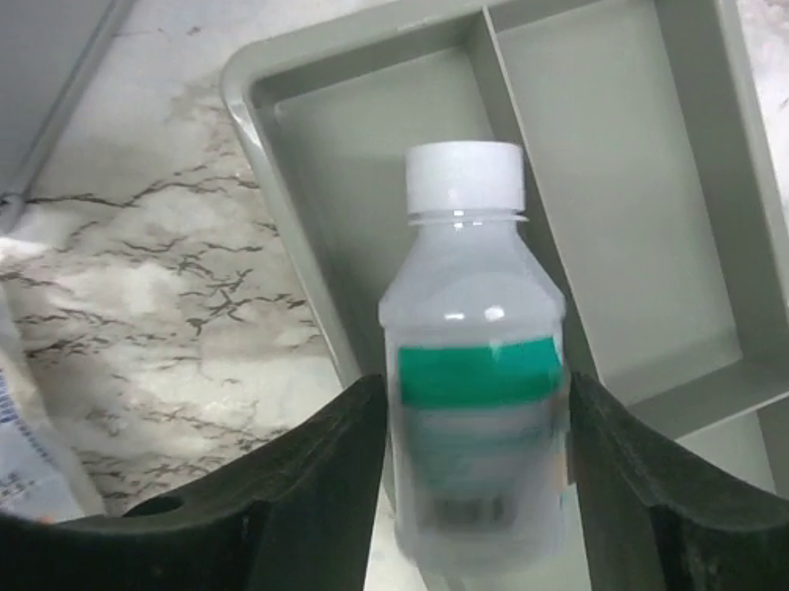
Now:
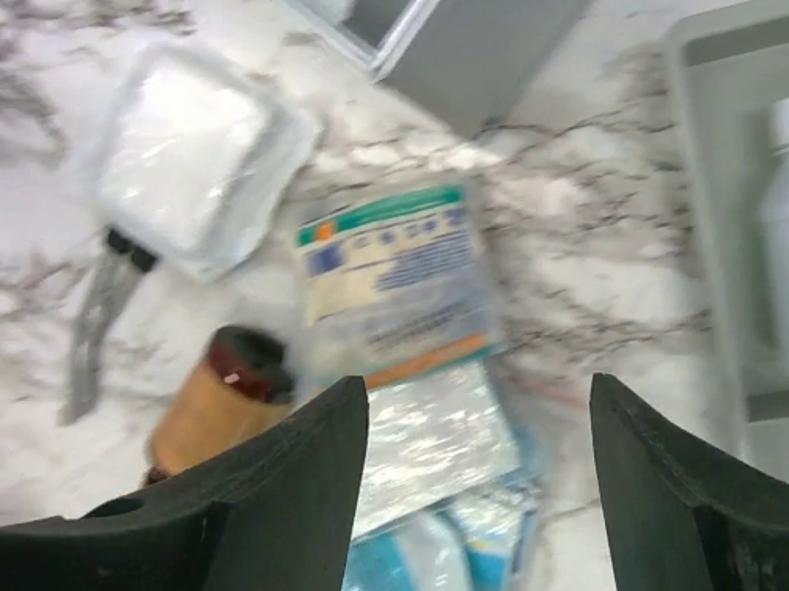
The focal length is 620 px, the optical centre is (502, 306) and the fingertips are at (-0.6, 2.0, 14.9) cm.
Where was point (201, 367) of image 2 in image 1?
out of view
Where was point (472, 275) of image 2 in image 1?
[19, 436]
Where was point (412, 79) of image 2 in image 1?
out of view
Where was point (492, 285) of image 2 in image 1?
[70, 428]
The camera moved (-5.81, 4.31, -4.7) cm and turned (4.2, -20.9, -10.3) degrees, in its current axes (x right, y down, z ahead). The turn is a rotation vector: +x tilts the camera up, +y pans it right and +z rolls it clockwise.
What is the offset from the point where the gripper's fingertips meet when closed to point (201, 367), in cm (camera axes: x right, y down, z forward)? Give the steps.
In image 1: out of view, so can't triangulate
Estimated depth: about 26.1 cm
Right of the camera = (x - centre x) * depth / focal length = (201 - 502) * 26.1 / 620 = -12.7 cm
Down from the camera = (y - centre y) * depth / focal length = (367 - 306) * 26.1 / 620 = 2.6 cm
Offset = (right, down, depth) - fingertips = (-12.7, 2.6, 26.1) - (-0.6, 2.0, 14.9) = (-12.1, 0.6, 11.2) cm
Between the fingers? no
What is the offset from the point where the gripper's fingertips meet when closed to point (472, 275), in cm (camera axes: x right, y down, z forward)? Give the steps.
In image 1: (19, 436)
Lens distortion: small
Without the rotation = (19, 436) rotated by (-4.2, 20.9, 10.3) degrees = (293, 400)
Disparity in x = 293 - 472 = -179 px
Pixels from centre = 293 - 502 = -209 px
Depth = (focal length * move right - pixels from centre * move ahead) / disparity = (620 * (-5.81) - (-209) * (-4.7)) / (-179) = (-3602.2 - 982.3) / (-179) = -4584.5 / (-179) = 25.6 cm
Right of the camera = (x - centre x) * depth / focal length = (472 - 502) * 25.6 / 620 = -1.2 cm
Down from the camera = (y - centre y) * depth / focal length = (275 - 306) * 25.6 / 620 = -1.3 cm
Offset = (right, down, depth) - fingertips = (-1.2, -1.3, 25.6) - (-0.6, 2.0, 14.9) = (-0.6, -3.3, 10.7) cm
Between the fingers? no
